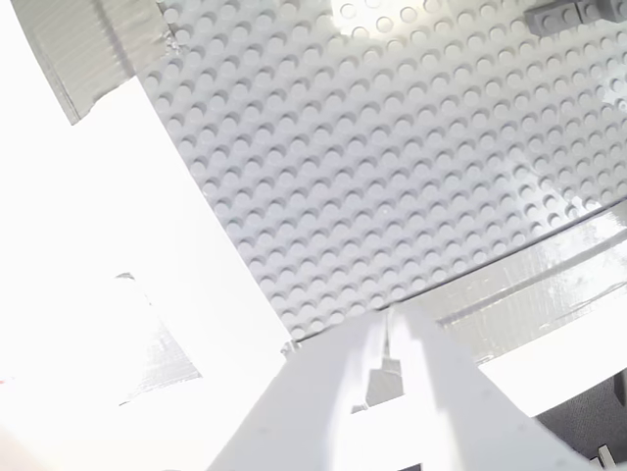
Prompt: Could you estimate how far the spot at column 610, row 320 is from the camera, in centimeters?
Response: 20.9

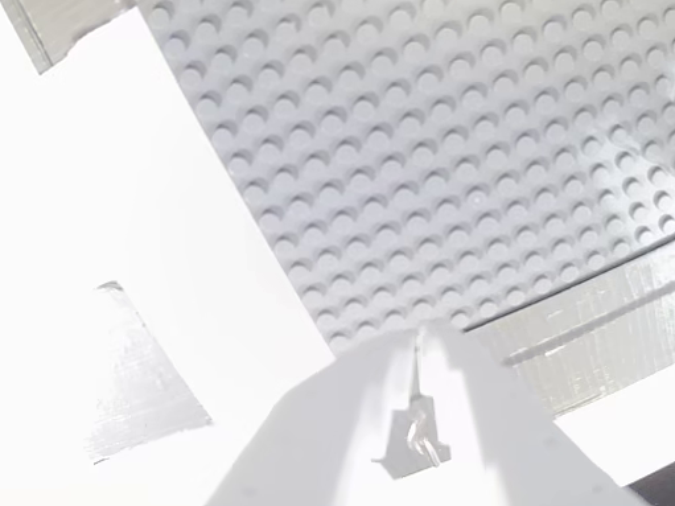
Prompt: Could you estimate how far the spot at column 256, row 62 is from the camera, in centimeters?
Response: 15.9

